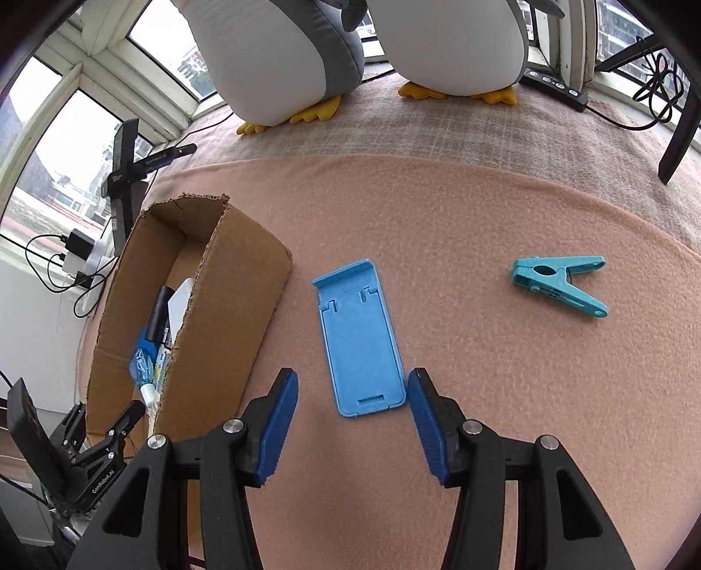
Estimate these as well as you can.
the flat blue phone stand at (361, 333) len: 3.1 inches
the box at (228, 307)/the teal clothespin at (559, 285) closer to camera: the teal clothespin
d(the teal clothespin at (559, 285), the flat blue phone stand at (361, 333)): 4.0 inches
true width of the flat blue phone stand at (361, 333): 1.4 inches
